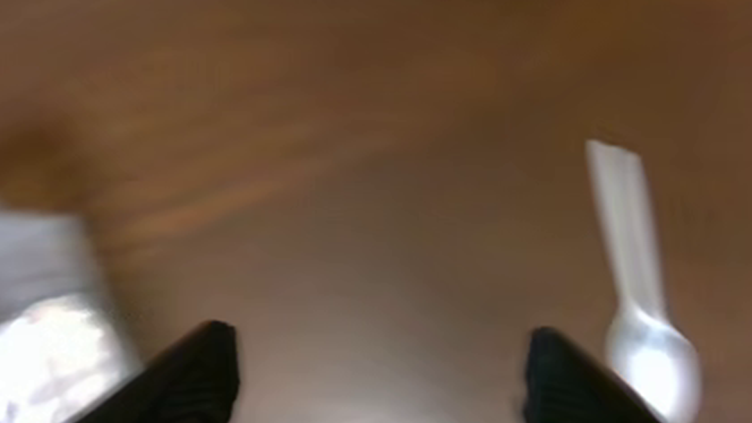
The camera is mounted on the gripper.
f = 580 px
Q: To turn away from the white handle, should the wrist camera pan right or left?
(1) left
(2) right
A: 1
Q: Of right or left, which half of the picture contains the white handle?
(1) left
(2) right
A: 2
